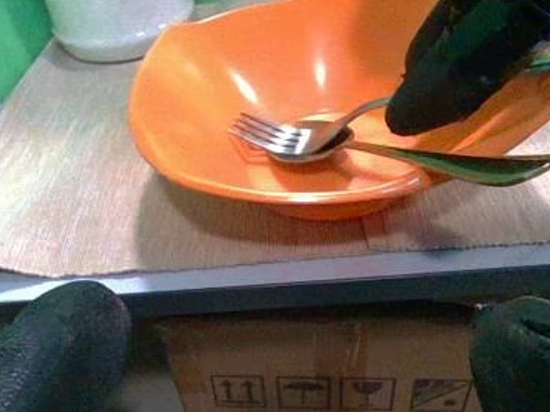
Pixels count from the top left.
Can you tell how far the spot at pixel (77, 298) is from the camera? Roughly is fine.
Along the camera's viewing axis, the spot at pixel (77, 298) is 9 cm out.

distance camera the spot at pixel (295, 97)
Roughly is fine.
The spot at pixel (295, 97) sits 35 cm from the camera.

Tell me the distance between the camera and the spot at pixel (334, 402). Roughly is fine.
The distance from the camera to the spot at pixel (334, 402) is 51 cm.

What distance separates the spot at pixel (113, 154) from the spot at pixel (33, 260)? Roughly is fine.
Measured in 3D, the distance from the spot at pixel (113, 154) to the spot at pixel (33, 260) is 9 cm.

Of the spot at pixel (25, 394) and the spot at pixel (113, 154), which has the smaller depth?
In this photo, of the spot at pixel (25, 394) and the spot at pixel (113, 154), the one closer to the camera is the spot at pixel (25, 394).

